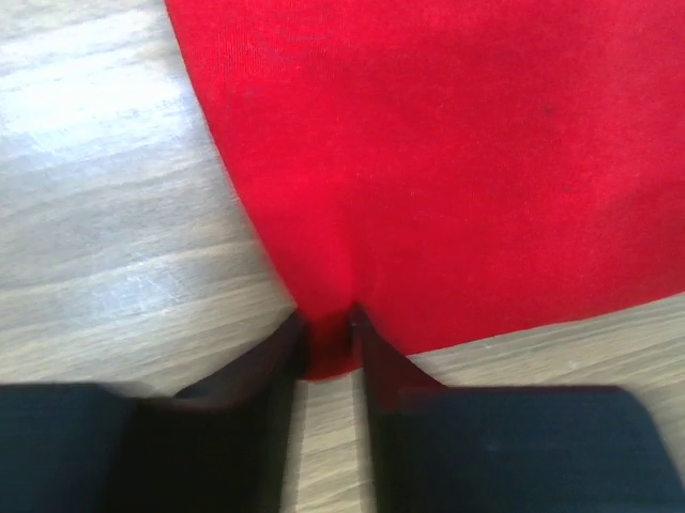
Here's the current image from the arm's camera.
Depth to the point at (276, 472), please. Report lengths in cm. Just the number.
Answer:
7.6
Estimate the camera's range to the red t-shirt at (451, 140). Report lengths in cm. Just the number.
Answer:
13.6
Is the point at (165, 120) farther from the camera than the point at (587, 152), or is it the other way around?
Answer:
point at (587, 152)
